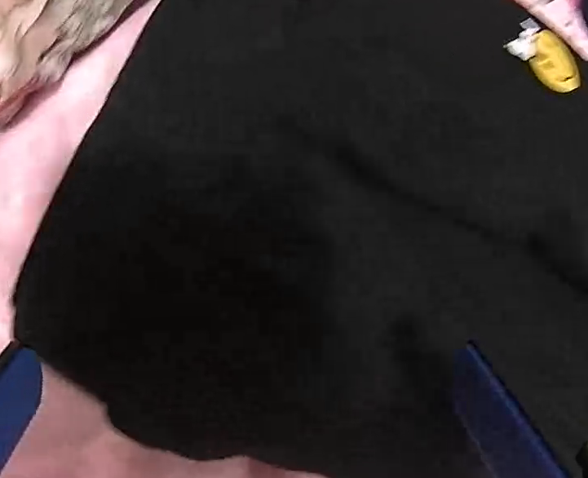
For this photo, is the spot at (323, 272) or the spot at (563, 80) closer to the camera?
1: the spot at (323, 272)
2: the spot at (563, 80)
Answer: 1
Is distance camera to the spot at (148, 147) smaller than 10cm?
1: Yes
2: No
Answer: 2
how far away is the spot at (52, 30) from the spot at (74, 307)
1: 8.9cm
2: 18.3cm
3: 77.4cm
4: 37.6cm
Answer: 1
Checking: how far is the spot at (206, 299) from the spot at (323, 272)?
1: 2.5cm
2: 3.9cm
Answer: 2
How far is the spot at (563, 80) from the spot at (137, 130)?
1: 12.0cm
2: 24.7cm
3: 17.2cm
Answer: 2
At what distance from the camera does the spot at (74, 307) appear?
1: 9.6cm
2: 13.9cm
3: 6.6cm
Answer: 2
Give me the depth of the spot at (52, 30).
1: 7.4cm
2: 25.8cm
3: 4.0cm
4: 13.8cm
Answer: 4
